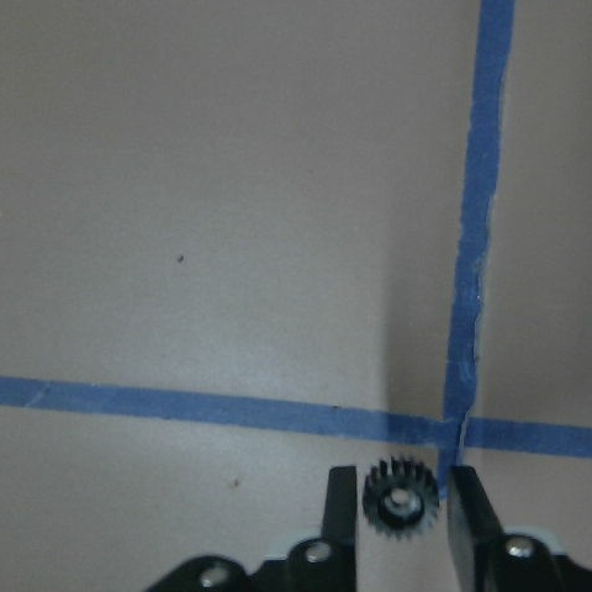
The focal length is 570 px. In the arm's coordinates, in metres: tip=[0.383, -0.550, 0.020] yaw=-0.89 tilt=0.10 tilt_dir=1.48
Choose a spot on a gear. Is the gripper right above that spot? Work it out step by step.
Gear: at (400, 490)
Spot straight below the gripper: (402, 495)
Offset right in the image ~ -0.001 m
Offset up in the image ~ 0.002 m
Image right, in the arm's axes = (cos(yaw), sin(yaw)) = (cos(-0.89), sin(-0.89)) = (0.629, -0.777)
Image up, in the arm's axes = (-sin(yaw), cos(yaw)) = (0.777, 0.629)
Move = offset right * image right + offset up * image up = -0.001 * (0.629, -0.777) + 0.002 * (0.777, 0.629) = (0.001, 0.002) m
New position = tip + move = (0.383, -0.550) + (0.001, 0.002) = (0.384, -0.548) m
Length of the move = sqrt(0.001**2 + 0.002**2) = 0.002 m
Lined up (within 0.02 m)? 0.002 < 0.02, so yes
